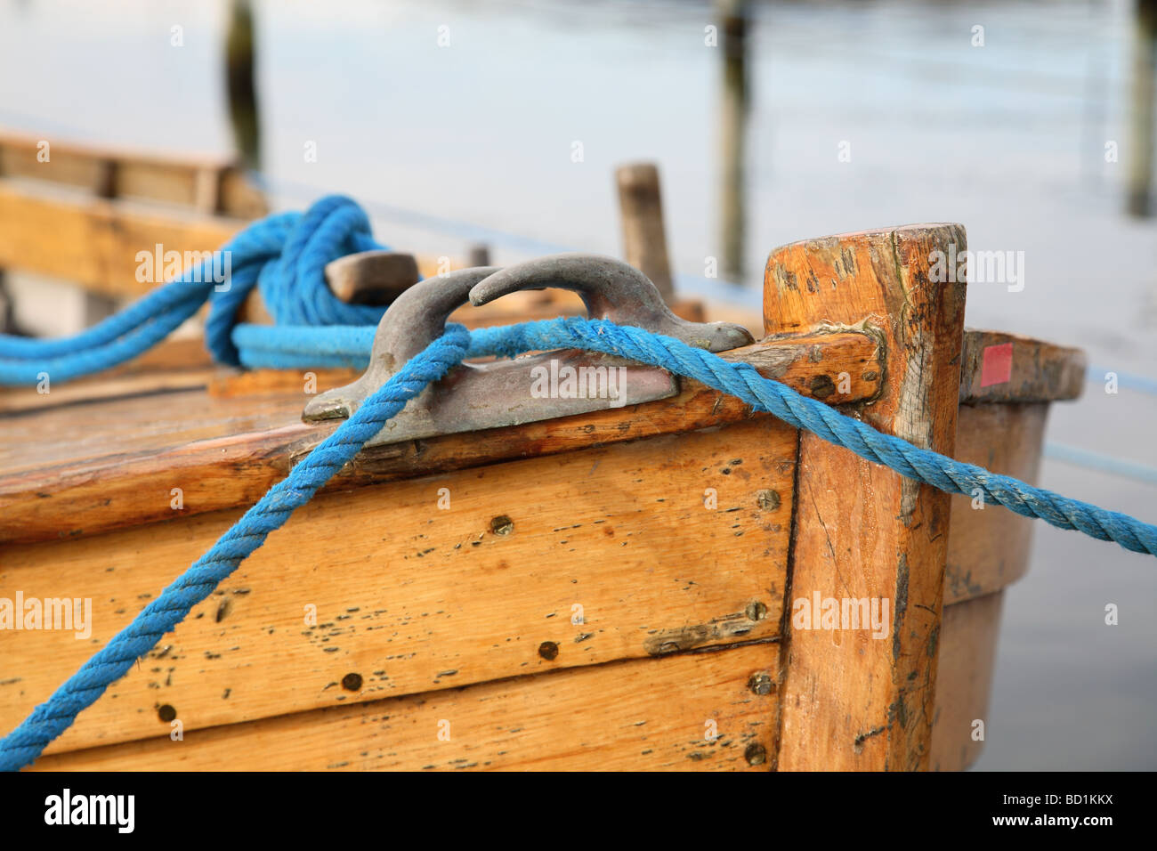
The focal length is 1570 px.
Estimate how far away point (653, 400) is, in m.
0.960
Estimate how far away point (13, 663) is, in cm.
100.3
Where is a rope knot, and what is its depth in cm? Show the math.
Pixel: (290, 271)
Opposite edges: (205, 334), (367, 218)
Size in the image = √((367 − 205)² + (334 − 218)²) = 199 px
Physical size ≈ 15.9 cm
Distance = focal length × physical size / size in the image = 1570 × 15.9 / 199 = 125.4 cm
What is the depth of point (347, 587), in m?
0.988
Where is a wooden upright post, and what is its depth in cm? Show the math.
Pixel: (870, 503)
Opposite edges: (856, 766), (884, 234)
Size in the image = √((884 − 856)² + (766 − 234)²) = 533 px
Physical size ≈ 33.2 cm
Distance = focal length × physical size / size in the image = 1570 × 33.2 / 533 = 97.8 cm
